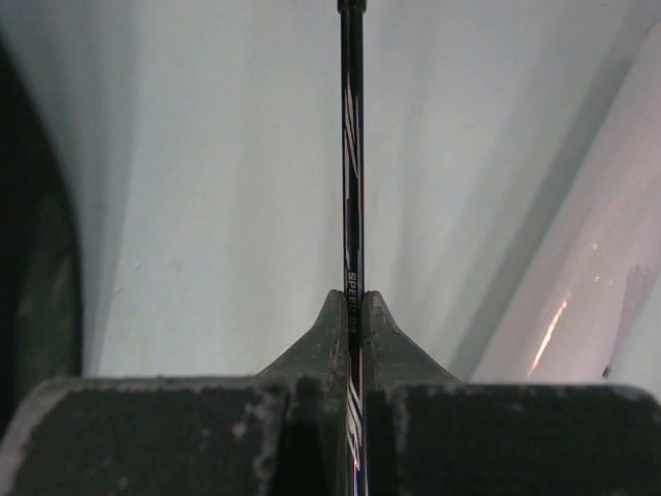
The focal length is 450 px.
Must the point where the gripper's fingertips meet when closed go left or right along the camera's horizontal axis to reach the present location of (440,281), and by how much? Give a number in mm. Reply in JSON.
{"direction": "right", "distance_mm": 63}

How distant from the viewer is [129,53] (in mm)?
279

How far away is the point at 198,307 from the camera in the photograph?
0.28 metres

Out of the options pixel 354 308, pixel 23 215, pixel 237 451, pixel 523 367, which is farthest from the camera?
pixel 23 215

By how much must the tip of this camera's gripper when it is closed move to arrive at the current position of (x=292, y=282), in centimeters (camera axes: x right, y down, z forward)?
(-3.2, 0.4, 13.2)

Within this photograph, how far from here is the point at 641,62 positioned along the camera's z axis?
0.26 metres

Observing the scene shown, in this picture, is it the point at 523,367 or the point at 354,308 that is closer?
the point at 354,308

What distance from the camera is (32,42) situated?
277 mm

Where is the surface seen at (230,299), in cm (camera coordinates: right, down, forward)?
(-6.1, 3.2, 27.9)

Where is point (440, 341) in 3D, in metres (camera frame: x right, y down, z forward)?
(0.071, 0.061, 0.284)

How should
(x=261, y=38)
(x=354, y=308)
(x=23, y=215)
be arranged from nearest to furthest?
1. (x=354, y=308)
2. (x=23, y=215)
3. (x=261, y=38)

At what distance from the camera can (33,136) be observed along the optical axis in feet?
0.88

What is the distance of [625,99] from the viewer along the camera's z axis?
25.9 cm

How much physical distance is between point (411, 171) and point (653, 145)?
0.14 m

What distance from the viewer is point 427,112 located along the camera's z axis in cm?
28.6

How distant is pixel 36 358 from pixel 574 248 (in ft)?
1.03

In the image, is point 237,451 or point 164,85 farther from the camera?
point 164,85

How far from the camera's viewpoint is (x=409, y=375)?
3.14 inches

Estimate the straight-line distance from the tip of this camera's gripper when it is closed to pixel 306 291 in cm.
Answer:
13.5

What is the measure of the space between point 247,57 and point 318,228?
0.382ft

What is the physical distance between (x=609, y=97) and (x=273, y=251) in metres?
0.25

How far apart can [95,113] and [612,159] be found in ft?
1.02

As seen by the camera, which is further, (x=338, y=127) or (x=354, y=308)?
(x=338, y=127)

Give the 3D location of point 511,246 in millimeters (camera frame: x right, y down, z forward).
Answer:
(120, -1, 287)

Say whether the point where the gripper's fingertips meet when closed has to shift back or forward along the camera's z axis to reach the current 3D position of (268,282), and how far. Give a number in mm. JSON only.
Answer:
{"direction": "forward", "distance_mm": 131}

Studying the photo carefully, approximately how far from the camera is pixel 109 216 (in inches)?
10.91

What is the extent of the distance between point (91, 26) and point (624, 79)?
1.146 ft
